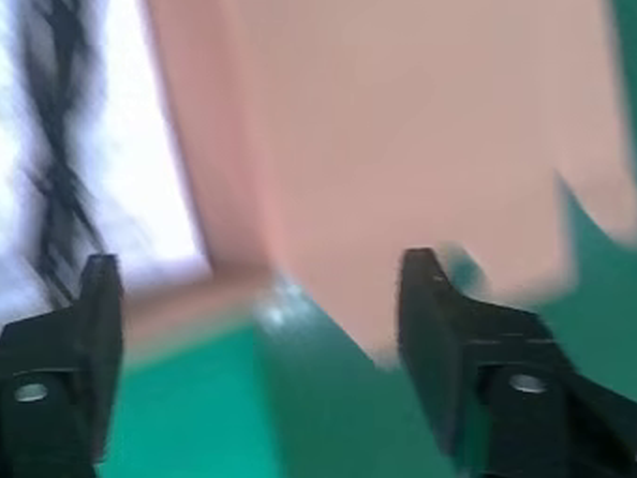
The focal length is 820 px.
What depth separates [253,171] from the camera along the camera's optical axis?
0.36m

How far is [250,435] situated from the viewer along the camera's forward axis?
0.41 metres

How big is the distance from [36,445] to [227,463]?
309 mm

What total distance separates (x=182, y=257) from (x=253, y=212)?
3.9 cm

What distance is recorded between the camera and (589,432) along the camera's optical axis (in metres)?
0.12

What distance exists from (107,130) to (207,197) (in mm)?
55

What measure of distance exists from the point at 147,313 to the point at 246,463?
10.8cm

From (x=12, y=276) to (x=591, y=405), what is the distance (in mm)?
256

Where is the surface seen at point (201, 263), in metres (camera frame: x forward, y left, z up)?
(0.378, 0.055, -0.011)

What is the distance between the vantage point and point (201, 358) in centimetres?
38.9

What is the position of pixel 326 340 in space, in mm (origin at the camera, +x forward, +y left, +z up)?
(443, -3, -55)

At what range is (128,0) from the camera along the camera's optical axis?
1.168 feet

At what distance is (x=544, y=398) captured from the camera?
118 millimetres

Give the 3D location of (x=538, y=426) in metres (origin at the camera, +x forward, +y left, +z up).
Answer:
(0.111, -0.029, -0.025)

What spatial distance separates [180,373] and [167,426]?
0.99 inches

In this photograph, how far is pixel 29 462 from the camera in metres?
0.10

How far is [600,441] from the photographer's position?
0.12 m

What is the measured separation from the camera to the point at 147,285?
35.8 centimetres
